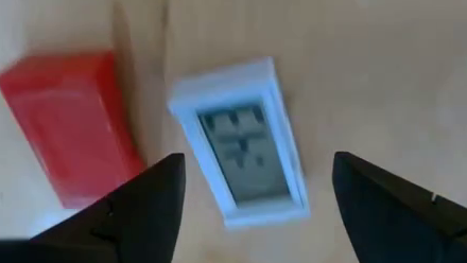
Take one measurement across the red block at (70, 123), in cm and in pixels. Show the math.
True size ≈ 3.6 cm
Opposite edges: (30, 145), (121, 97)
Size in pixels = √((121 - 30)² + (145 - 97)²) = 103 px
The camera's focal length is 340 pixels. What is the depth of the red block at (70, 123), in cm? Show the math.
Distance = focal length × true size / size in pixels = 340 × 3.6 / 103 = 11.9 cm
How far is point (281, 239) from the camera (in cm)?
16.9
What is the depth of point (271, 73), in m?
0.112
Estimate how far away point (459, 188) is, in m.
0.143
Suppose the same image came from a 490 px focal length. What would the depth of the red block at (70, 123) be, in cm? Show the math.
Distance = focal length × true size / size in pixels = 490 × 3.6 / 103 = 17.1 cm
